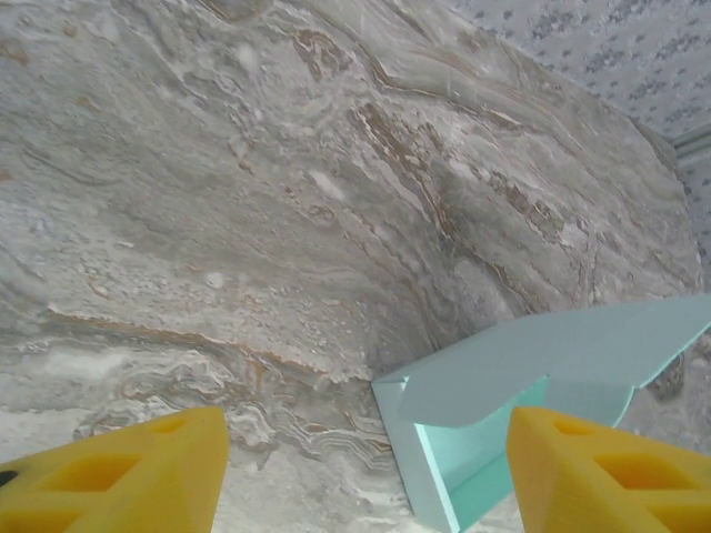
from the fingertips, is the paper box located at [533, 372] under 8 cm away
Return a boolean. false
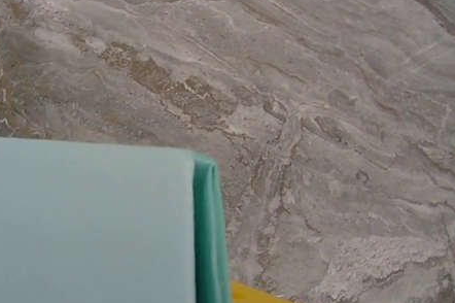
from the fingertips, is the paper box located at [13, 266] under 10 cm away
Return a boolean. true
